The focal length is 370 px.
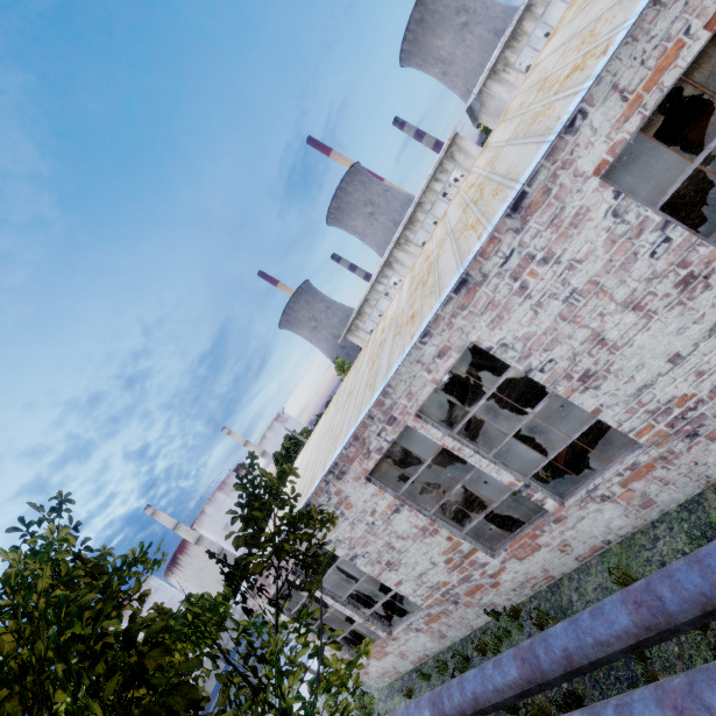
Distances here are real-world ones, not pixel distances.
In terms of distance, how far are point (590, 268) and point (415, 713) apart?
834 centimetres

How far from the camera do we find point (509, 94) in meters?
22.1

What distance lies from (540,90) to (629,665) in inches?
357

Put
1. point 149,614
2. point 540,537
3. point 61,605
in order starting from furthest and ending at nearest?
point 540,537
point 149,614
point 61,605

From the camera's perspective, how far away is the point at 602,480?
6.24 meters

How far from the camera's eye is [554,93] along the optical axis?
538 centimetres

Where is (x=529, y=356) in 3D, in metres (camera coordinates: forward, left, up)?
(5.70, -2.61, 0.01)

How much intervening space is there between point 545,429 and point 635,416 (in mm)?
5275

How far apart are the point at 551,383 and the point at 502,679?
4.56m

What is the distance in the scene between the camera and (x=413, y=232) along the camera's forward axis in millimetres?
26676

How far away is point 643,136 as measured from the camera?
44.9ft

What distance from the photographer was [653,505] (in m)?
6.18

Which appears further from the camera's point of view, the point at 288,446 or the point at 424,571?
the point at 288,446

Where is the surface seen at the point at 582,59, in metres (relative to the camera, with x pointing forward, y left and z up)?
(4.88, -2.89, 3.82)

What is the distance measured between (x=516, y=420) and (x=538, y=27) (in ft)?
124

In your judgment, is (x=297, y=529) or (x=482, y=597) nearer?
(x=297, y=529)

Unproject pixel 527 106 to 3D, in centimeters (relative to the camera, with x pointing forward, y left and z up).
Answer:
(679, -305, 450)

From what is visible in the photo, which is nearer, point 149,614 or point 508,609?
point 149,614

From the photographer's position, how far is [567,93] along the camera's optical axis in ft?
15.6

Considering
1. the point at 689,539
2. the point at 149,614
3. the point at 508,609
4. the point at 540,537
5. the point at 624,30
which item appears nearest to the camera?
the point at 624,30

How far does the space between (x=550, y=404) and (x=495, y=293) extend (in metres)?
7.22

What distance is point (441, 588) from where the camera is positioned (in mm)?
8426

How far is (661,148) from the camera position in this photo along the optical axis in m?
12.7
